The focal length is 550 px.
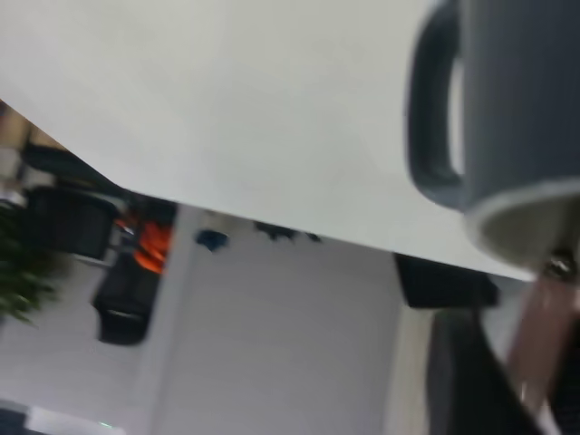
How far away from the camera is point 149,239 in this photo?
3.181 m

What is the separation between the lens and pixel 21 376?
333.7cm

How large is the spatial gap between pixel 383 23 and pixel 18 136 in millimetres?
2740

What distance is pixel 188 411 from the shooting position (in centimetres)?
152.6

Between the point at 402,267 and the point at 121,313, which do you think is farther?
the point at 121,313

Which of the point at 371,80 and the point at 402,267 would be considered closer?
the point at 371,80

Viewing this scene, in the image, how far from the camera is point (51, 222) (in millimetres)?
3149

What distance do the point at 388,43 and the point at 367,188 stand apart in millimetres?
217

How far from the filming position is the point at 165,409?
1.534m

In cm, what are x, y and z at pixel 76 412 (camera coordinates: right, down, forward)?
(-127.3, 109.6, 325.1)

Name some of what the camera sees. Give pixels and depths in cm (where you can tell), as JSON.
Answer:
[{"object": "cup", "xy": [526, 100], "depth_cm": 7.8}, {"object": "pink spoon", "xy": [544, 331]}]

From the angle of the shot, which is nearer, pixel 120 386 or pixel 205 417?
pixel 205 417

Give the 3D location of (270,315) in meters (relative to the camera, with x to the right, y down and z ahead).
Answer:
(-0.072, 0.258, 1.557)

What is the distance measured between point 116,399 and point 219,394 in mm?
1982

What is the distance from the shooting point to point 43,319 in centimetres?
339.0

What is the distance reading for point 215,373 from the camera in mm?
1540

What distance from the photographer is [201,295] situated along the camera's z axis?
1.591 meters

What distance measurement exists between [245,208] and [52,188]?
2870 mm
